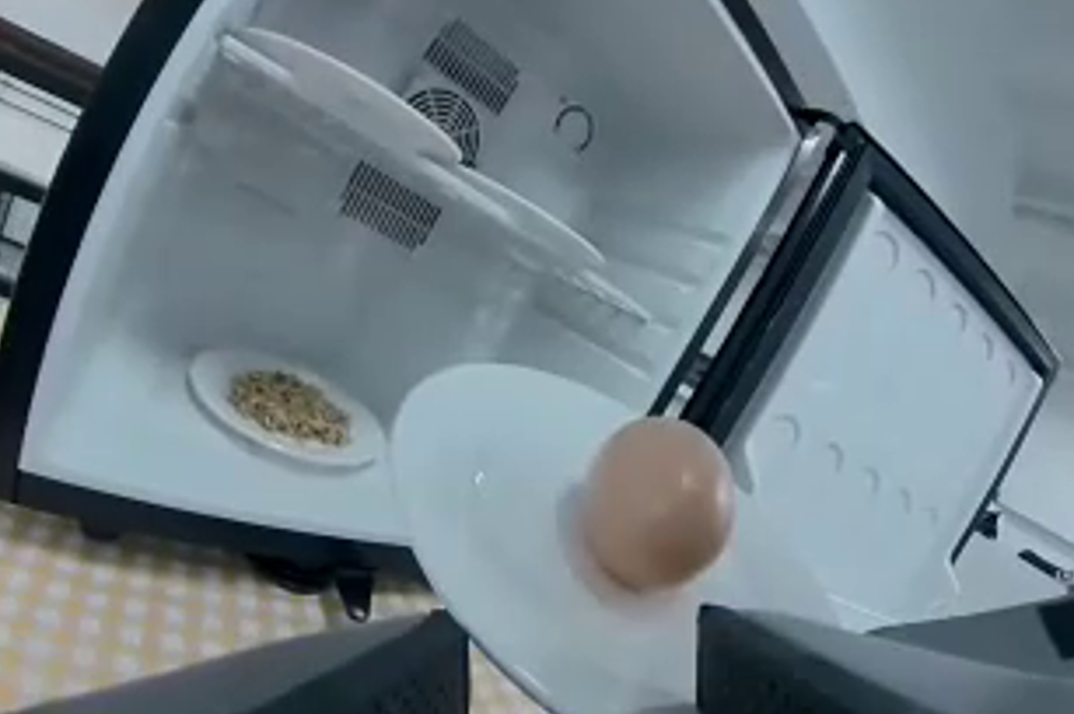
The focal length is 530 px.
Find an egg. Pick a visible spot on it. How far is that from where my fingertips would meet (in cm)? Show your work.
Where the fingertips would meet: at (613, 592), depth ≈ 11.0 cm
Egg: at (659, 498), depth ≈ 11.8 cm
Ahead = object depth − fingertip depth = 11.8 − 11.0 = 0.8 cm
Right of the fingertips ≈ 1.1 cm
Down from the fingertips ≈ -1.9 cm
Distance = √(ahead² + right² + down²) = √(0.8² + 1.1² + (-1.9)²) = 2.3 cm
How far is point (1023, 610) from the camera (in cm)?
9.9
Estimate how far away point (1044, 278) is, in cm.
369.9
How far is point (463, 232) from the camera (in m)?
0.489
